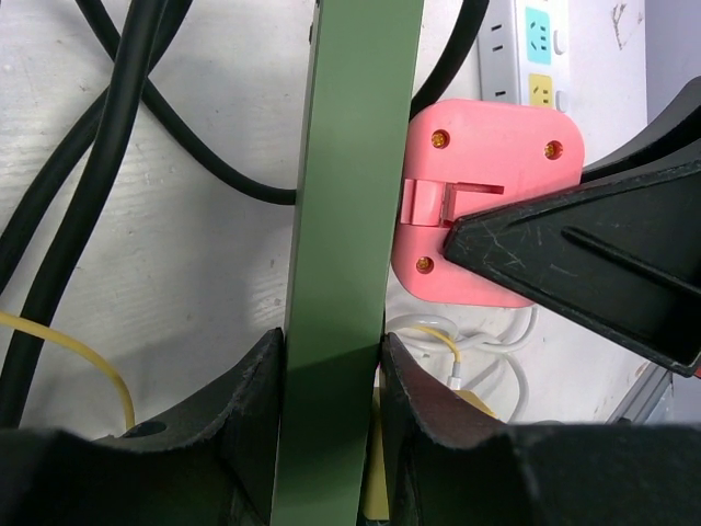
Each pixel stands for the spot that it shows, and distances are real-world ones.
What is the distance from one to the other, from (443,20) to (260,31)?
0.445ft

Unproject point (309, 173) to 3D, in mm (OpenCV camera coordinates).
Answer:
(-13, -25, 113)

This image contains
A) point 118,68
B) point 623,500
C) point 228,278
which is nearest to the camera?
point 623,500

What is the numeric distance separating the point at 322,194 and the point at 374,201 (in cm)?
1.5

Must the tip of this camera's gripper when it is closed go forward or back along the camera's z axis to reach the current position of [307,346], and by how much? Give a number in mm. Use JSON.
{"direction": "back", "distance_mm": 25}

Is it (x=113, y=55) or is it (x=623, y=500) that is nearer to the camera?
(x=623, y=500)

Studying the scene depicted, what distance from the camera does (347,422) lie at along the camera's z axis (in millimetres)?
130

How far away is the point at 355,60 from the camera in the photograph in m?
0.112

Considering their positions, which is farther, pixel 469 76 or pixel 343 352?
pixel 469 76

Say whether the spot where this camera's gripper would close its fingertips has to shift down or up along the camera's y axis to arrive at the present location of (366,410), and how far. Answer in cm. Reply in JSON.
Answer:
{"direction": "down", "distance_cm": 2.0}

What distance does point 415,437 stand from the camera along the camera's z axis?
0.217ft

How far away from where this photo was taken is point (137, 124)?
0.159 meters

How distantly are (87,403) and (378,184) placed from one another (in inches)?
5.18

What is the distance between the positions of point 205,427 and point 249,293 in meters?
0.124

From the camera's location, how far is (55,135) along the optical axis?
0.470 ft

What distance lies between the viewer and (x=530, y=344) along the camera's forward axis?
0.368 m

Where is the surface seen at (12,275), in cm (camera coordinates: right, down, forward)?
(-11.3, 0.3, 13.8)

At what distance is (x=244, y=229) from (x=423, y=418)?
137mm

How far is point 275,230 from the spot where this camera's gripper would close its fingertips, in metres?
0.072

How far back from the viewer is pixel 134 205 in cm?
16.0

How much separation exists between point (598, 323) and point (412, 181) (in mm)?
72

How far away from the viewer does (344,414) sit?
12.9cm

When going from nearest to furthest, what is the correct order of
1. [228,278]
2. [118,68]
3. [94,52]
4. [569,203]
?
[118,68], [569,203], [94,52], [228,278]

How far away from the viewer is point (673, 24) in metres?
0.536

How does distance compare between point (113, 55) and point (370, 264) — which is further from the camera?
point (113, 55)

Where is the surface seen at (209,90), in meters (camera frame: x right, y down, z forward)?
(-0.061, -0.073, 0.176)

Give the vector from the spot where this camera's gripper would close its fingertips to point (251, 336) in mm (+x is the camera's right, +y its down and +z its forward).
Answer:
(-40, 8, 46)
